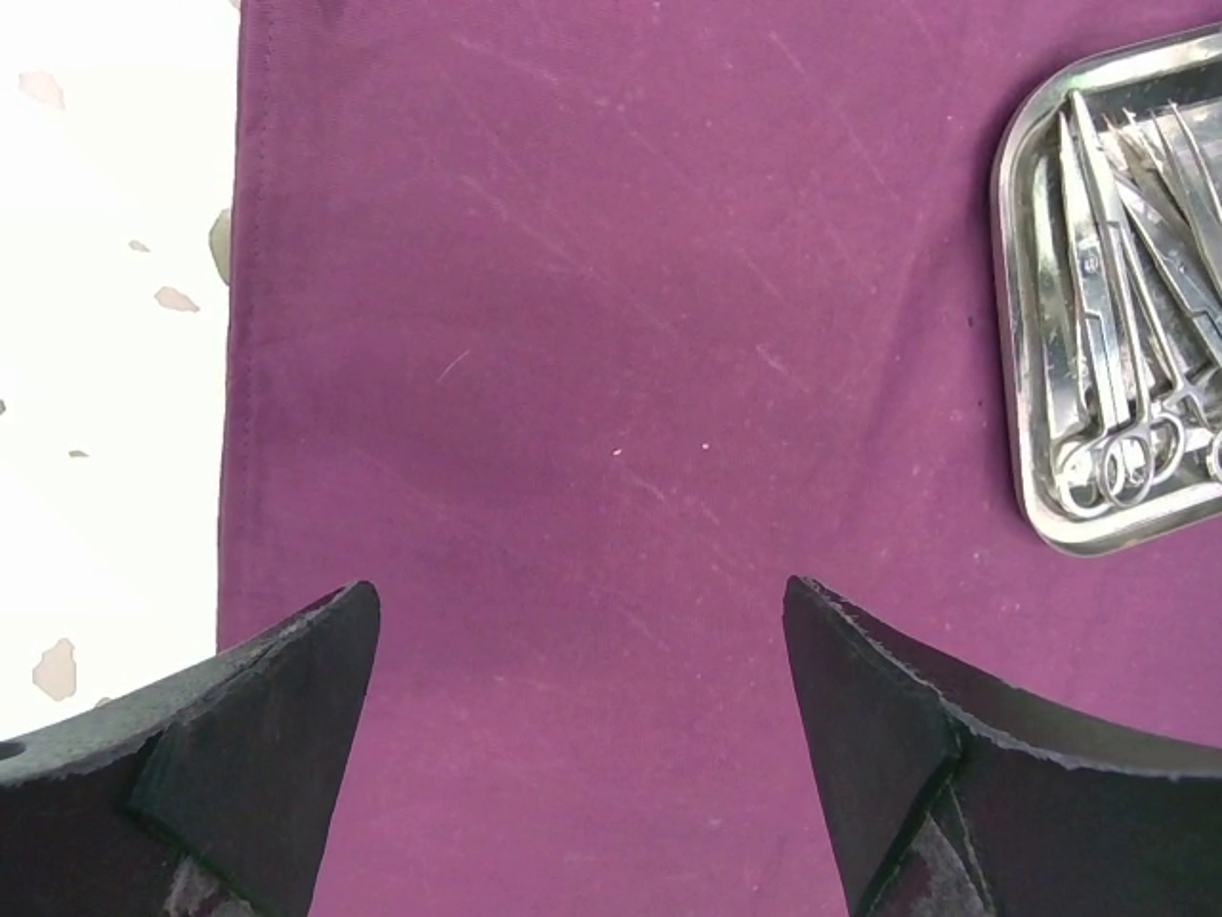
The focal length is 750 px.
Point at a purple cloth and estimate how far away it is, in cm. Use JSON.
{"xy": [617, 325], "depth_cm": 22.0}
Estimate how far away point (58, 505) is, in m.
0.21
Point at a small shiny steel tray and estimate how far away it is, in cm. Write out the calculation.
Pixel: (1138, 106)
Endpoints: (1107, 54), (1107, 551)
Apparent size = 551 - 54 = 497 px
Real size ≈ 16.7 cm
Depth = focal length * real size / apparent size = 750 * 16.7 / 497 = 25.2 cm
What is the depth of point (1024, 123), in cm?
22.5
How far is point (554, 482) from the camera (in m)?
0.23
